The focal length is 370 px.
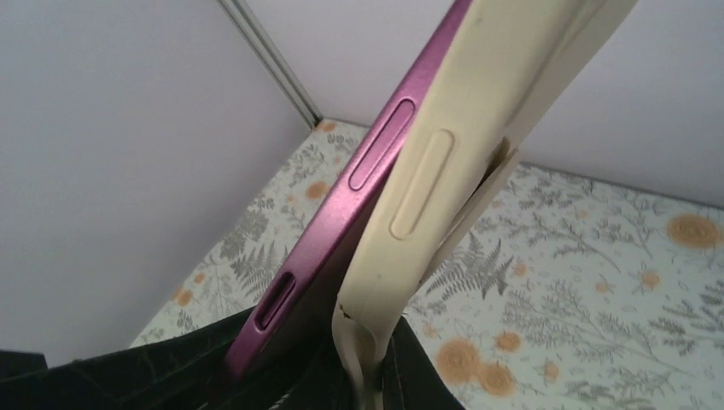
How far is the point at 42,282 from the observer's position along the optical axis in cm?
55.1

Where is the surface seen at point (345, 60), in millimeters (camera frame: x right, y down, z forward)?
(-28, -226, 559)

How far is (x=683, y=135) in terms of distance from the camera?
328 mm

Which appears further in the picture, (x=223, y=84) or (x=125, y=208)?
(x=223, y=84)

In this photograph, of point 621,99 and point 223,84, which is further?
point 223,84

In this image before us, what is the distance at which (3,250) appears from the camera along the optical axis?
508mm

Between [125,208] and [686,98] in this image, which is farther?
[125,208]

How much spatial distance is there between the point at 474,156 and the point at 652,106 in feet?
1.227

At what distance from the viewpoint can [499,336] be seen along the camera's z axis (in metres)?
0.377

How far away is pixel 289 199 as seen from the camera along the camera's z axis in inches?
25.54

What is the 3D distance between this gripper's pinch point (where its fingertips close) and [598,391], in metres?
0.326

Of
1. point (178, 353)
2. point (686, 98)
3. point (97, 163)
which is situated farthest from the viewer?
point (97, 163)

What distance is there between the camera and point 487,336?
1.252ft

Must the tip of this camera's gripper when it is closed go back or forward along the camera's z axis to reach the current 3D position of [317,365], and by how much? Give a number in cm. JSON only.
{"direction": "back", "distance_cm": 2.8}

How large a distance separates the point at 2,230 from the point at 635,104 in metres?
0.775

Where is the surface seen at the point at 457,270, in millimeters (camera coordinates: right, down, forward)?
(112, 74, 438)

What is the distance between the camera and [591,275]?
372mm

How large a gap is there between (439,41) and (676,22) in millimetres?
318

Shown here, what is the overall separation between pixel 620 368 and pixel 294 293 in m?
0.366

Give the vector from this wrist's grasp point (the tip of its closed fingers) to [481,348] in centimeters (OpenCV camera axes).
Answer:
(12.0, 11.0, 28.2)

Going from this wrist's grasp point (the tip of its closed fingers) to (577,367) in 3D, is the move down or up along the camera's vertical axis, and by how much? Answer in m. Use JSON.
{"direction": "down", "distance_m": 0.112}

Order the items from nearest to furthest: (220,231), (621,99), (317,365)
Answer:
1. (317,365)
2. (621,99)
3. (220,231)

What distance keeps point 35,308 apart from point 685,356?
32.00 inches

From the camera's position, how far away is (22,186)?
1.642 feet

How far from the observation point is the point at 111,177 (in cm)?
57.1

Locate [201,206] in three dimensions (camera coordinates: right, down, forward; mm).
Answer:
(-306, -4, 688)

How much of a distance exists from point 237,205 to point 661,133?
26.40 inches
